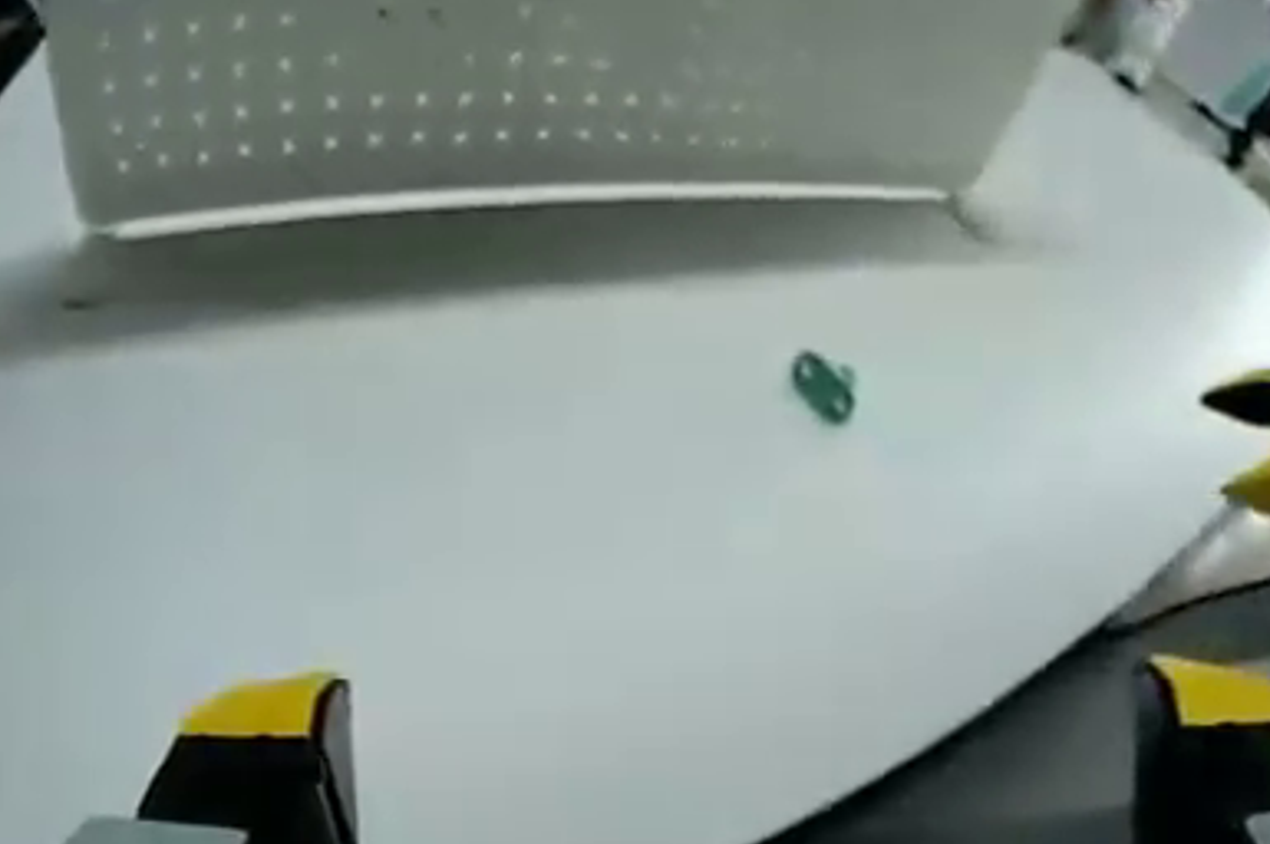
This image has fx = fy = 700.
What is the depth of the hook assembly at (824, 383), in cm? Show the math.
True span ≈ 4.3 cm
Endpoints: (797, 356), (853, 412)
Apparent span = √((853 − 797)² + (412 − 356)²) = 79 px
Depth = focal length × true span ÷ apparent span = 700 × 4.3 ÷ 79 = 38.1 cm
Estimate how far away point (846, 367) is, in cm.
41.7
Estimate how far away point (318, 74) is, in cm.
30.0
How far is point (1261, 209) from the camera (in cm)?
140.3
